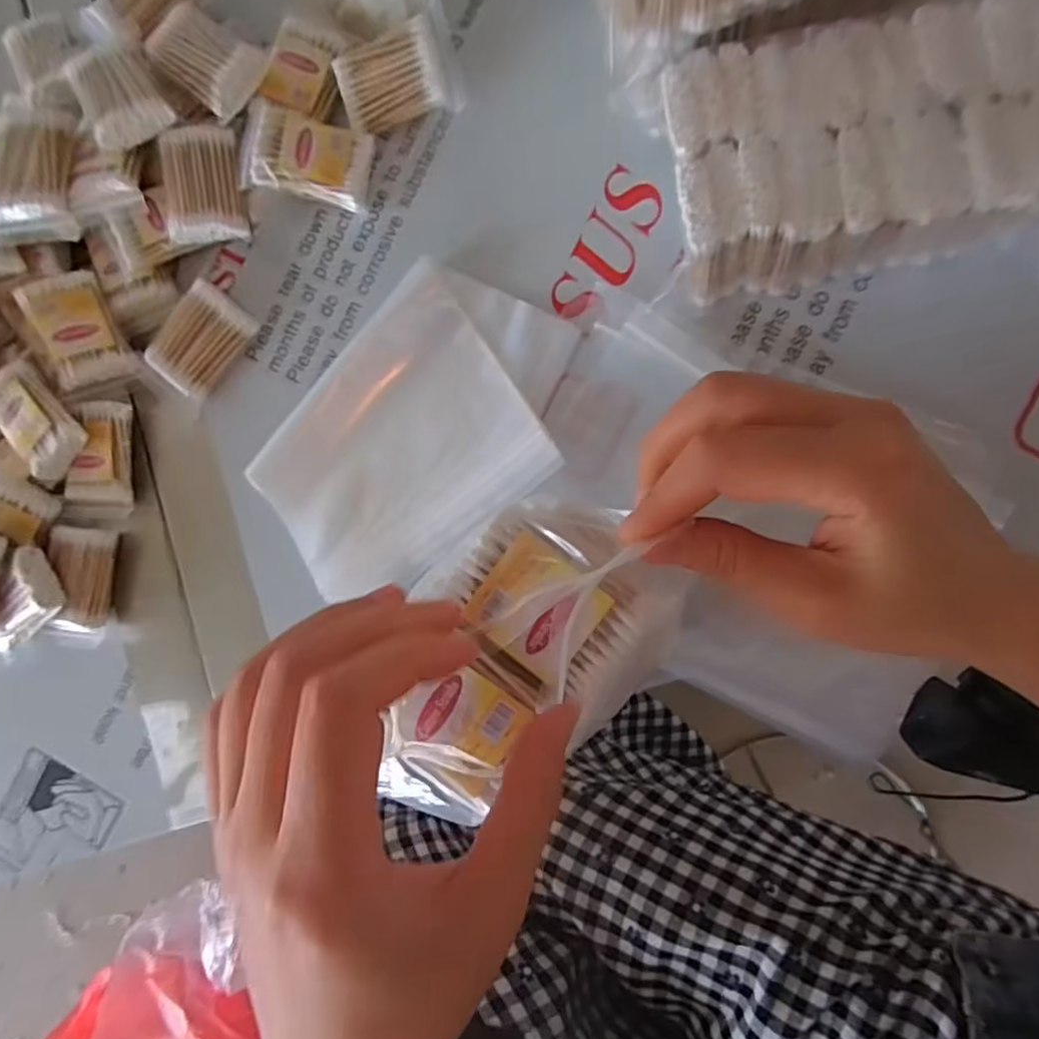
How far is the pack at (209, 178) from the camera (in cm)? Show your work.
Endpoints: (191, 124), (209, 245)
Real size ≈ 8.6 cm
Size in pixels = √((209 - 191)² + (245 - 124)²) = 122 px
Focal length ≈ 630 px
Depth = focal length · real size / size in pixels = 630 · 8.6 / 122 = 44.4 cm
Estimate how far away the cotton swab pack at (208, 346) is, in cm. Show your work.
Endpoints: (232, 299), (165, 382)
Real size ≈ 7.7 cm
Size in pixels = √((232 - 165)² + (382 - 299)²) = 107 px
Depth = focal length · real size / size in pixels = 630 · 7.7 / 107 = 45.3 cm
